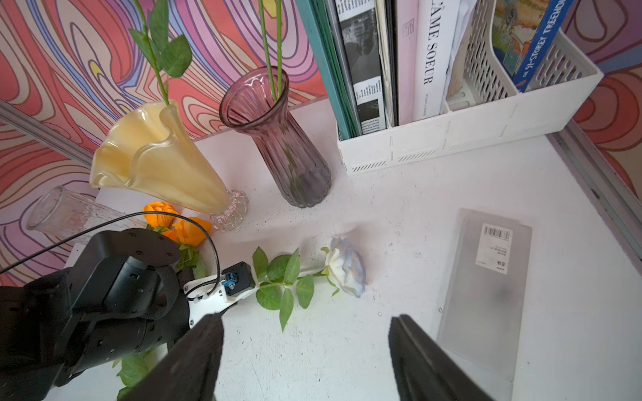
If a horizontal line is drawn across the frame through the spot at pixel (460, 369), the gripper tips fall above it.
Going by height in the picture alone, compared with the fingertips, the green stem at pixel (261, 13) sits higher.
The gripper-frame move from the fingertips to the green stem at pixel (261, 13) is 5.8 centimeters left, 15.2 centimeters up and 25.7 centimeters forward.
